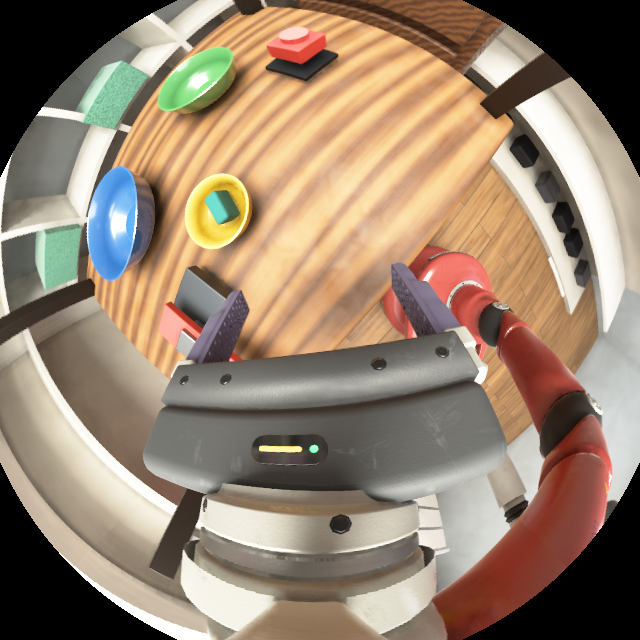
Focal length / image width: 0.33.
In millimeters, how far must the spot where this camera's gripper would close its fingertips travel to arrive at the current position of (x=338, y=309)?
122

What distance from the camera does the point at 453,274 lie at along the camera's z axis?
0.553 meters

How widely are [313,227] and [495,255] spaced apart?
1.245 metres

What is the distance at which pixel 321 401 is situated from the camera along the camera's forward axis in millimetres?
53

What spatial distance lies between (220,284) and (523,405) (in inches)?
99.53

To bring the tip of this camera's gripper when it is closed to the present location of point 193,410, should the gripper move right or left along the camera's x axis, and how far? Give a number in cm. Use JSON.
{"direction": "left", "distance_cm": 3.8}

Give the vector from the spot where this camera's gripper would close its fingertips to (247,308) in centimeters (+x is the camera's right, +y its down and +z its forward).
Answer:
(-5.3, 1.5, 0.6)

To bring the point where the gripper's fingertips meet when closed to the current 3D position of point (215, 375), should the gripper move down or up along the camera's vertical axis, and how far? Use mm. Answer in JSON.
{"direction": "down", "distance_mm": 44}

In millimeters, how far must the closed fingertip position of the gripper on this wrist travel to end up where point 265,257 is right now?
133

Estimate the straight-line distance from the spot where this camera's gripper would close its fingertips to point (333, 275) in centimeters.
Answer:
10.9

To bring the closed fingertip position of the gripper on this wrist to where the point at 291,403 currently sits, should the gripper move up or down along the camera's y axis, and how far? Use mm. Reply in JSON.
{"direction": "down", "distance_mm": 47}

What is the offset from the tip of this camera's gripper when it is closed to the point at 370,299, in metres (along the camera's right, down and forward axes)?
(0.067, -0.002, 0.109)

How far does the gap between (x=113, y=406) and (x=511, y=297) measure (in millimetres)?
2717

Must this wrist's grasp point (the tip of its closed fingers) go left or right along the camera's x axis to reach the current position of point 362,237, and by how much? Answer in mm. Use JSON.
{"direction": "right", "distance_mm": 53}

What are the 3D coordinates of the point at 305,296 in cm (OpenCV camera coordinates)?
(-1.8, -3.0, 26.7)

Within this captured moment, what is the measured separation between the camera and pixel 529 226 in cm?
76.7

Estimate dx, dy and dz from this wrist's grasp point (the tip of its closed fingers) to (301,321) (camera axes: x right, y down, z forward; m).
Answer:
(-0.022, 0.026, 0.129)

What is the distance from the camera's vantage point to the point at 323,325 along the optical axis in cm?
27.9

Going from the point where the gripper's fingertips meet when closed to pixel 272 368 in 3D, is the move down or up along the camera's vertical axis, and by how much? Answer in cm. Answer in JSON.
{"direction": "down", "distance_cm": 3.9}

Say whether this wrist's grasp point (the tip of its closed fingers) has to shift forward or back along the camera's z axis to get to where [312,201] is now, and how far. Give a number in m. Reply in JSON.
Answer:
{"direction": "forward", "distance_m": 0.072}
